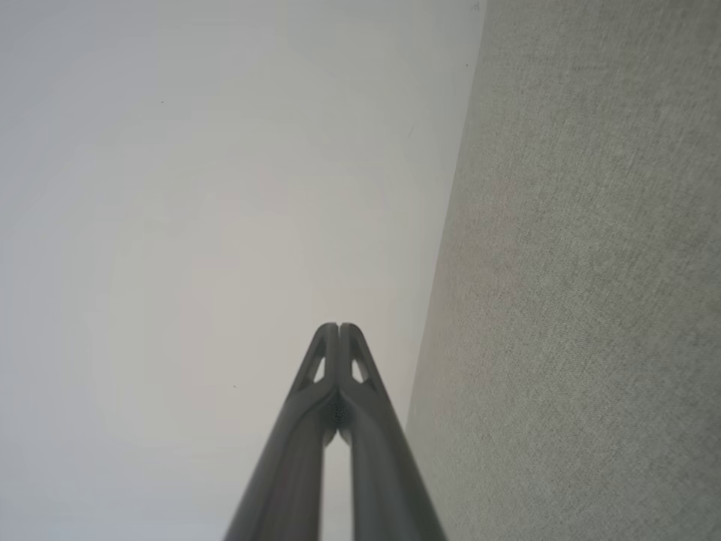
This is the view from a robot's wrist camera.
The estimated depth of the spot at pixel column 216, row 219 from the camera is 510 millimetres.
Measured from the camera, the farther of the spot at pixel column 533, row 101 and the spot at pixel column 345, row 252 is the spot at pixel column 345, row 252.
Looking at the spot at pixel column 468, row 333 and the spot at pixel column 562, row 146, what sits nearer the lens is the spot at pixel column 562, row 146.
As far as I can tell, the spot at pixel column 30, row 129 is 425 millimetres from the camera.
The distance between the lens and the spot at pixel column 209, row 132 is 466 millimetres.
